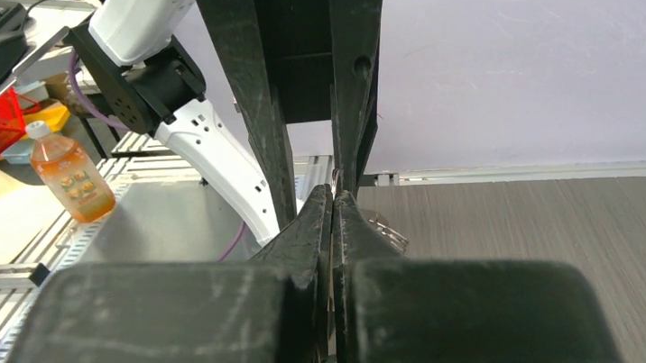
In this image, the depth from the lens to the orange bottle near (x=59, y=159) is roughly 66 cm.
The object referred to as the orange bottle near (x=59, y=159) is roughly 20 cm long.
